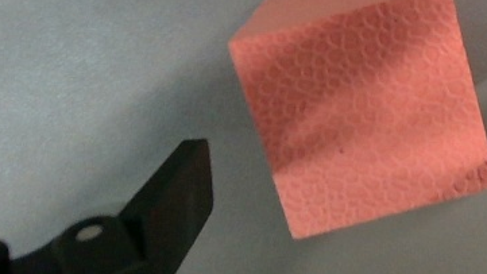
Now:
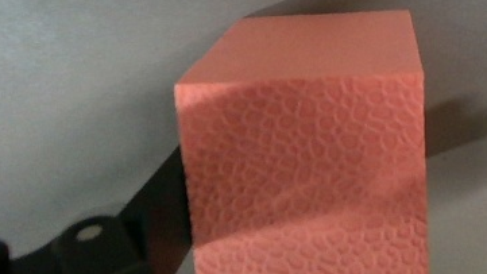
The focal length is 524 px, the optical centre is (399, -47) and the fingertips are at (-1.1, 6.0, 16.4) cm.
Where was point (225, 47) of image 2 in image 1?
[265, 11]
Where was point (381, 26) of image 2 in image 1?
out of view
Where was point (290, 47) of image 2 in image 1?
out of view
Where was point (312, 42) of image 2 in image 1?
out of view
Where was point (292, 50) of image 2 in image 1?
[330, 1]
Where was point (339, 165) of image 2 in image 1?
[391, 86]
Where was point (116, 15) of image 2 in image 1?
[152, 13]
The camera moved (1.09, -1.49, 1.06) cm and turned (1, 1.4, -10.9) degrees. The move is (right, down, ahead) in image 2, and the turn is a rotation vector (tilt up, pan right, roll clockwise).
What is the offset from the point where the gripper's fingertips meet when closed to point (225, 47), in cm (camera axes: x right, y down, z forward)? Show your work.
In image 1: (265, 11)
Lens distortion: small
With the camera's turn undone = (265, 11) rotated by (-1, -1.4, 10.9) degrees = (242, -7)
Disparity in y = -7 - 47 = -54 px
Pixels from centre = -7 - (-47) = 40 px
Depth = (focal length * move down - pixels from centre * move ahead) / disparity = (524 * (-1.49) - 40 * 1.06) / (-54) = (-780.76 - 42.4) / (-54) = -823.16 / (-54) = 15.2 cm
Right of the camera = (x - centre x) * depth / focal length = (225 - 399) * 15.2 / 524 = -5.0 cm
Down from the camera = (y - centre y) * depth / focal length = (47 - (-47)) * 15.2 / 524 = 2.7 cm
Offset = (right, down, depth) - fingertips = (-5.0, 2.7, 15.2) - (-1.1, 6.0, 16.4) = (-3.9, -3.3, -1.2) cm
Between the fingers? no
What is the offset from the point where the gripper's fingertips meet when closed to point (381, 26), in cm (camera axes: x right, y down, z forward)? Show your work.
In image 1: out of view, so can't triangulate
Depth: about 16.3 cm
Right of the camera = (x - centre x) * depth / focal length = (381 - 399) * 16.3 / 524 = -0.6 cm
Down from the camera = (y - centre y) * depth / focal length = (26 - (-47)) * 16.3 / 524 = 2.3 cm
Offset = (right, down, depth) - fingertips = (-0.6, 2.3, 16.3) - (-1.1, 6.0, 16.4) = (0.5, -3.7, -0.1) cm
Between the fingers? no
